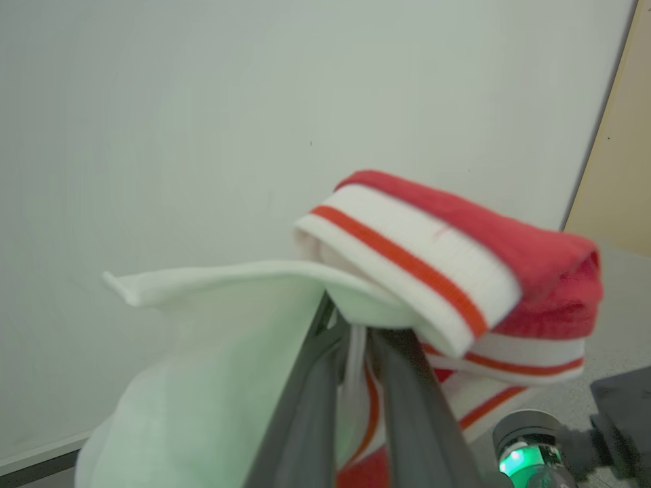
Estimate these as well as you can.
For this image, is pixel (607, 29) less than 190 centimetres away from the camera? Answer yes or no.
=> yes
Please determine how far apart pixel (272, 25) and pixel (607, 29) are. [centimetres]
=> 136
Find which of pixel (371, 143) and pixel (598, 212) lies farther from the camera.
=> pixel (598, 212)
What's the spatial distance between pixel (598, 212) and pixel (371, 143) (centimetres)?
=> 120
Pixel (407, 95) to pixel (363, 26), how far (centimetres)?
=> 18
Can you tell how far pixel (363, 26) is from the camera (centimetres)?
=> 66
